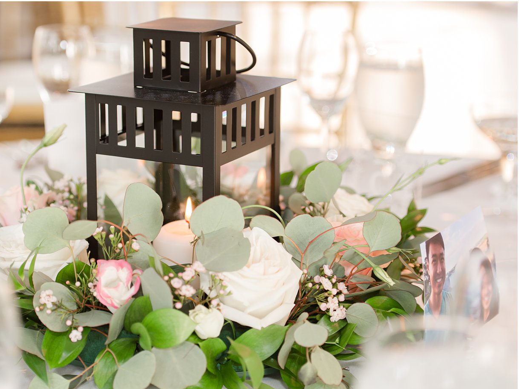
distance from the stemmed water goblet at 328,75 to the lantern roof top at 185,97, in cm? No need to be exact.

About 49 centimetres, straight-line.

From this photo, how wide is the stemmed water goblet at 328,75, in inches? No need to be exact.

I'd estimate 3 inches.

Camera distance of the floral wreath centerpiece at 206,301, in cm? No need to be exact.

The floral wreath centerpiece at 206,301 sits about 90 centimetres away.

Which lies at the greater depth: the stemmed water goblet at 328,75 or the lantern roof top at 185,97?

Probably the stemmed water goblet.

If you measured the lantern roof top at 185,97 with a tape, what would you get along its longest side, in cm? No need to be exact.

23 centimetres or so.

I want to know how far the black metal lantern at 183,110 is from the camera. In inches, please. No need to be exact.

Around 39 inches.

